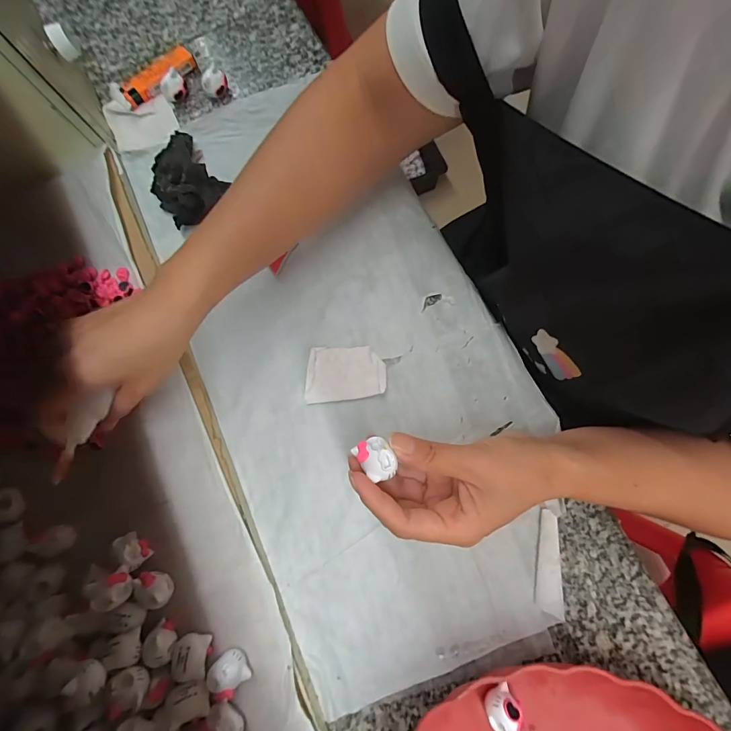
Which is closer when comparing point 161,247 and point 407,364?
point 407,364

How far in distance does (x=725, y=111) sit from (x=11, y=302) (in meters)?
0.470

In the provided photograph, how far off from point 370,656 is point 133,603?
0.166 meters

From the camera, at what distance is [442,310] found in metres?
0.327

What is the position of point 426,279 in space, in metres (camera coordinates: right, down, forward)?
(0.052, -0.074, 0.335)

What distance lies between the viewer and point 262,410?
31.7 centimetres

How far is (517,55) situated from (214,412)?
30.5 cm

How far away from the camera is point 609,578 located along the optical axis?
0.277 m

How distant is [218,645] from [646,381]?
329 mm

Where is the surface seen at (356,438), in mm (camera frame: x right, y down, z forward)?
(-7, 57, 305)

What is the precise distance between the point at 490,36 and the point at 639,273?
14.8cm

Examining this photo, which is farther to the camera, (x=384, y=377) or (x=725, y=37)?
(x=384, y=377)

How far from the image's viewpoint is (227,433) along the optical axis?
311mm

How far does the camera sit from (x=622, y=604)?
273 millimetres

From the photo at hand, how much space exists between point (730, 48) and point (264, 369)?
1.021ft

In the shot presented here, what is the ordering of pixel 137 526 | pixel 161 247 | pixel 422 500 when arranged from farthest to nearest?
1. pixel 161 247
2. pixel 137 526
3. pixel 422 500

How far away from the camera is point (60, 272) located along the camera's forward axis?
0.328 metres

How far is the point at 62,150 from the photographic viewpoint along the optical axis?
0.346 m

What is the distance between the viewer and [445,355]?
1.042 feet

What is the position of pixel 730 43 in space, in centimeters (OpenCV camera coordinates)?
(14.5, -12.8, 15.6)

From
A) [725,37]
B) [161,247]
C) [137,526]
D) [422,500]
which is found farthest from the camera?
[161,247]

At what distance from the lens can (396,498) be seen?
0.247 meters
